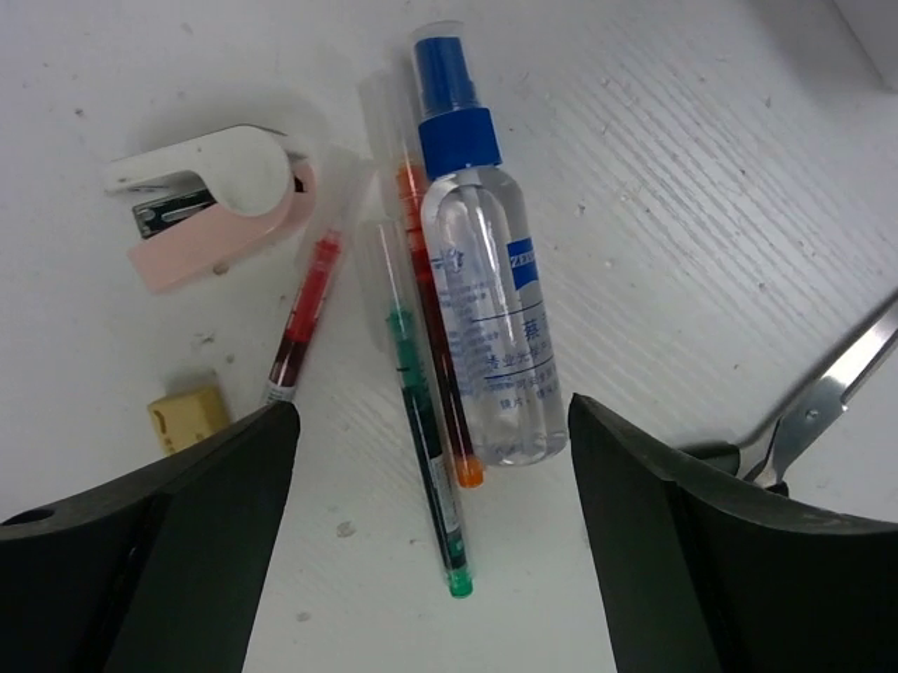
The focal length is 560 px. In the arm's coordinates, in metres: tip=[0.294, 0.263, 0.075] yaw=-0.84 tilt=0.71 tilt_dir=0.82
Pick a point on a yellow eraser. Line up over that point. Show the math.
Yellow eraser: pixel (191, 417)
Where the gripper would land: (446, 376)
Error right in the picture ≈ -0.091 m
Error up in the picture ≈ -0.015 m
Picture right, in the arm's axes = (cos(yaw), sin(yaw)) = (cos(-0.84), sin(-0.84)) = (0.667, -0.745)
Picture up, in the arm's axes = (-sin(yaw), cos(yaw)) = (0.745, 0.667)
Move = error right × picture right + error up × picture up = -0.091 × (0.667, -0.745) + (-0.015) × (0.745, 0.667) = (-0.072, 0.058) m
New position = tip + move = (0.294, 0.263) + (-0.072, 0.058) = (0.222, 0.321) m
Distance to move = √((-0.072)² + 0.058²) = 0.092 m
Lined up already (within 0.02 m)? 0.092 ≥ 0.02, so no
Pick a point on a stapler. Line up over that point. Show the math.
Stapler: pixel (239, 182)
Where the gripper would land: (446, 376)
Error right in the picture ≈ -0.057 m
Error up in the picture ≈ 0.063 m
Picture right, in the arm's axes = (cos(yaw), sin(yaw)) = (cos(-0.84), sin(-0.84)) = (0.667, -0.745)
Picture up, in the arm's axes = (-sin(yaw), cos(yaw)) = (0.745, 0.667)
Move = error right × picture right + error up × picture up = -0.057 × (0.667, -0.745) + 0.063 × (0.745, 0.667) = (0.009, 0.084) m
New position = tip + move = (0.294, 0.263) + (0.009, 0.084) = (0.303, 0.347) m
Distance to move = √(0.009² + 0.084²) = 0.084 m
Lined up already (within 0.02 m)? 0.084 ≥ 0.02, so no
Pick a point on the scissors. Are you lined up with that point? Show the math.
Scissors: pixel (759, 459)
Where the gripper would land: (446, 376)
Error right in the picture ≈ 0.109 m
Error up in the picture ≈ -0.030 m
Picture right, in the arm's axes = (cos(yaw), sin(yaw)) = (cos(-0.84), sin(-0.84)) = (0.667, -0.745)
Picture up, in the arm's axes = (-sin(yaw), cos(yaw)) = (0.745, 0.667)
Move = error right × picture right + error up × picture up = 0.109 × (0.667, -0.745) + (-0.030) × (0.745, 0.667) = (0.050, -0.101) m
New position = tip + move = (0.294, 0.263) + (0.050, -0.101) = (0.344, 0.162) m
Distance to move = √(0.050² + (-0.101)²) = 0.113 m
Lined up (within 0.02 m)? 0.113 ≥ 0.02, so no
